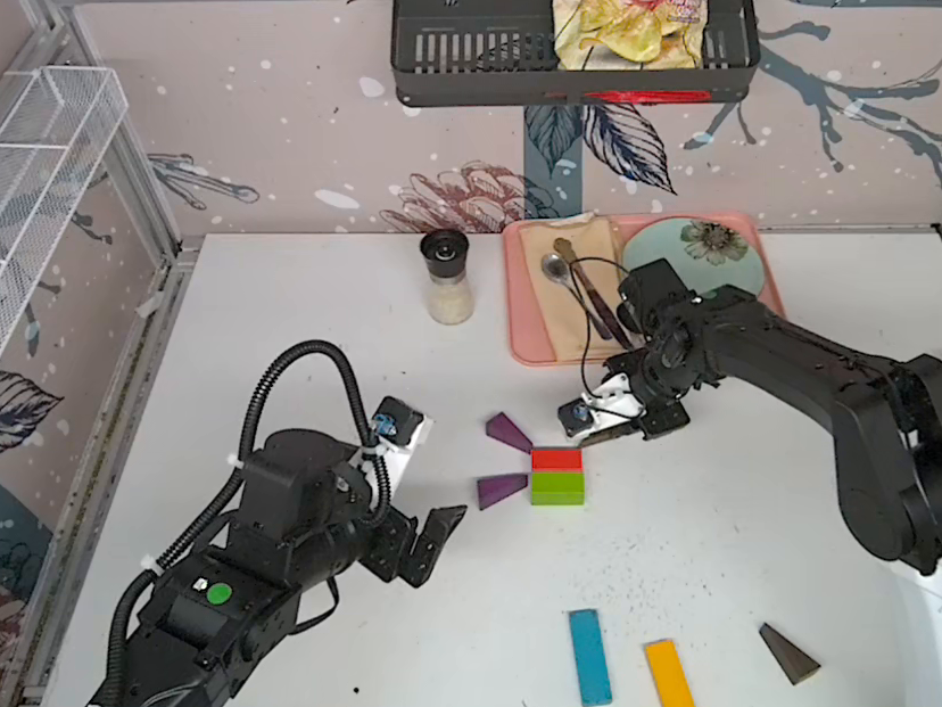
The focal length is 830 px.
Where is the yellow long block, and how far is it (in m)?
(678, 703), 0.816 m
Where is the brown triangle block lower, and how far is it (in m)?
(796, 664), 0.823 m
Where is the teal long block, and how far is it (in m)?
(594, 682), 0.825 m
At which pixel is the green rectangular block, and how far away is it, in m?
(548, 488), 0.960 m
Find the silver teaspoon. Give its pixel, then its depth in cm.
(554, 268), 116.1 cm
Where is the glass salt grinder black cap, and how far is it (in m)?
(444, 249), 1.057 m
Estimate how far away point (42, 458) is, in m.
0.965
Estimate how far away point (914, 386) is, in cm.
61.7
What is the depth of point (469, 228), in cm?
125.8
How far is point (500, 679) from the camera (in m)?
0.834
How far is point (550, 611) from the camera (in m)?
0.876
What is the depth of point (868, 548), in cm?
60.6
